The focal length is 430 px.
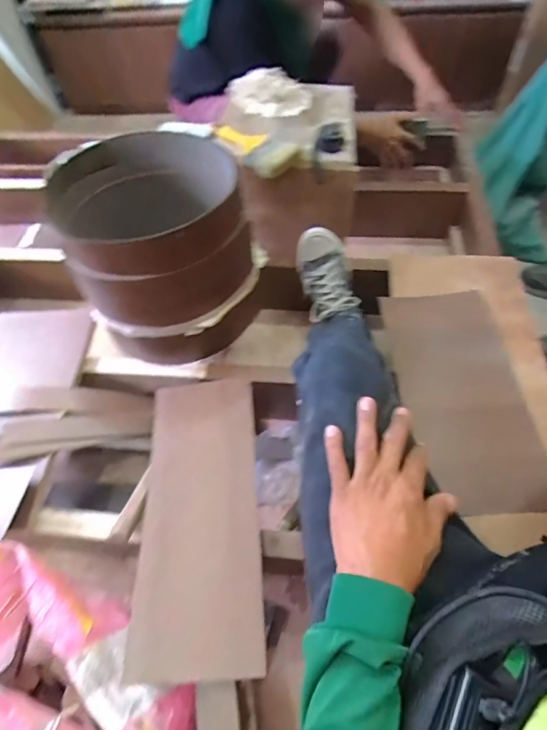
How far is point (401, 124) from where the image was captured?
112.6 centimetres

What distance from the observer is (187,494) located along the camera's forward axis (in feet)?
2.292

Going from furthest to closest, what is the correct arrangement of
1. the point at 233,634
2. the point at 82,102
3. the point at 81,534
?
1. the point at 82,102
2. the point at 81,534
3. the point at 233,634

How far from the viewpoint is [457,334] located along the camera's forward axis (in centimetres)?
80.5

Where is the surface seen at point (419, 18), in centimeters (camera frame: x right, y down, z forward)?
(35.9, -85.4, 106.4)

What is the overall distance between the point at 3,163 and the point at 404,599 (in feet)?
5.086

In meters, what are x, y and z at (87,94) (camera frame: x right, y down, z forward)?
(-0.715, -1.040, 1.657)

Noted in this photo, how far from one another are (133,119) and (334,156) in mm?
1266

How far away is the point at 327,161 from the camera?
2.726 feet

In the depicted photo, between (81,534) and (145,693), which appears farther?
(81,534)

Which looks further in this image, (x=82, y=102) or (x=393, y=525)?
(x=82, y=102)

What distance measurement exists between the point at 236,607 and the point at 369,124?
1.213m

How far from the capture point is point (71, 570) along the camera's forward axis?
720 mm

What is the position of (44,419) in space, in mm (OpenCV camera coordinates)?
(-392, 93, 740)

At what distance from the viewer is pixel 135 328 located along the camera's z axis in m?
0.740

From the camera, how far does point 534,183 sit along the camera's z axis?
124.3cm

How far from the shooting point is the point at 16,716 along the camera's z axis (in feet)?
1.486

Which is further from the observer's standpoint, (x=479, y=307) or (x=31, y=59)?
(x=31, y=59)

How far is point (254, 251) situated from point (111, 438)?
41.1cm

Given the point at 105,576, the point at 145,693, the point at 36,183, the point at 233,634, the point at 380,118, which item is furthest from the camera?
the point at 380,118

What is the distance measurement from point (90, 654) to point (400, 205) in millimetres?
1075

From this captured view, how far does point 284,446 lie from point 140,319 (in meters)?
0.366

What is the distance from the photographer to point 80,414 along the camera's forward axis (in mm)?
752
